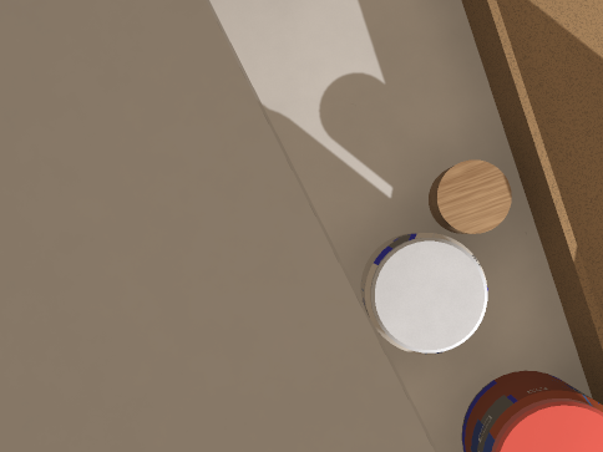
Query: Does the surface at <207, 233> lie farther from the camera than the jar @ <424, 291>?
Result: Yes.
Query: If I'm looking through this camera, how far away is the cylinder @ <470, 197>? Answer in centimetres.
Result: ~65 cm.
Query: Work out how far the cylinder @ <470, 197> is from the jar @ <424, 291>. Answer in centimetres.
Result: ~8 cm.
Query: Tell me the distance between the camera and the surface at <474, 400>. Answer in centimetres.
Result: ~69 cm.
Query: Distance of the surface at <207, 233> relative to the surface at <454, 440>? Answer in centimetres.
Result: ~74 cm.
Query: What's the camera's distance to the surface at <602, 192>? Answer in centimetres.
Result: ~70 cm.
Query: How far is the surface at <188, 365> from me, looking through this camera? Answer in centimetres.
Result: ~139 cm.
